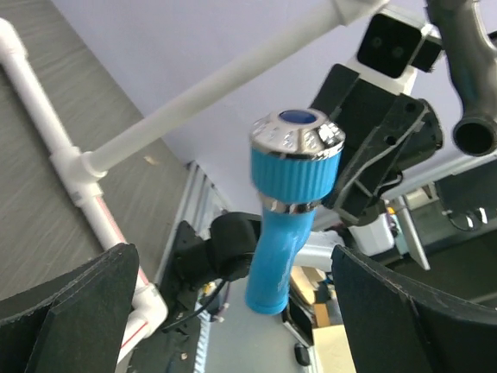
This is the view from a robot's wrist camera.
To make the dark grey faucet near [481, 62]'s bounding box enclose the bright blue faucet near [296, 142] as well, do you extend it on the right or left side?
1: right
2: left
2: left
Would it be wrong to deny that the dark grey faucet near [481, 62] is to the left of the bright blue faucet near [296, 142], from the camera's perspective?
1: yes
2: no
2: no
